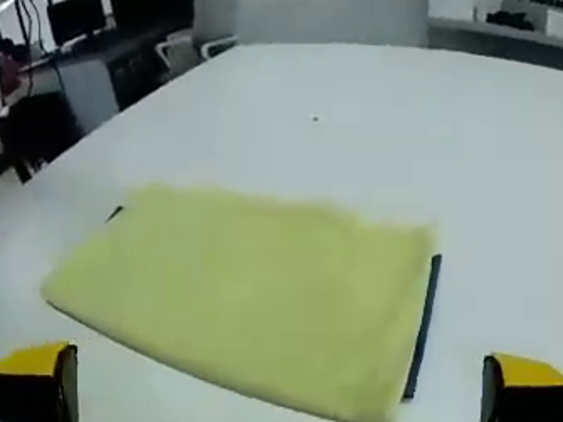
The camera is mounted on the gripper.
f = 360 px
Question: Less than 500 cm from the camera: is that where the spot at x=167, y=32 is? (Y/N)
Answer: Y

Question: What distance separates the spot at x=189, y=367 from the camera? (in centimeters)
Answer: roughly 25.4 cm

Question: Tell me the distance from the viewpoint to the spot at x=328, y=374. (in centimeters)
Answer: roughly 24.0 cm

